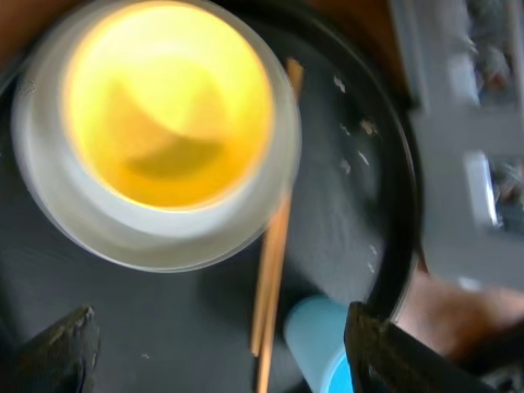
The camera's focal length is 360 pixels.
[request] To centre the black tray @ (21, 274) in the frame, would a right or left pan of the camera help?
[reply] left
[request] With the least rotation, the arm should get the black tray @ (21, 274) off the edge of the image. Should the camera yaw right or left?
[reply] right
